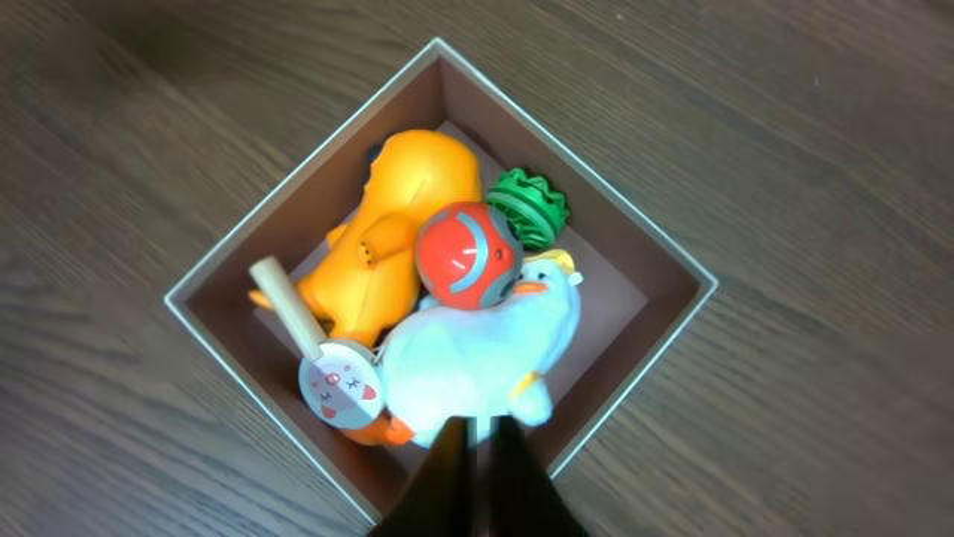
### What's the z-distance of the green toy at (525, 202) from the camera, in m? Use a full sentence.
The green toy at (525, 202) sits 0.281 meters from the camera.

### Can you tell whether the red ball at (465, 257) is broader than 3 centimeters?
yes

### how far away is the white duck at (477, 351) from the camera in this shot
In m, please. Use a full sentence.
The white duck at (477, 351) sits 0.242 meters from the camera.

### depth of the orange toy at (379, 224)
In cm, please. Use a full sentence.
Seen from the camera, the orange toy at (379, 224) lies at a depth of 25.3 centimeters.

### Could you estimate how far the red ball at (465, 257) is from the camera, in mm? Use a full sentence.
The range from the camera to the red ball at (465, 257) is 239 millimeters.

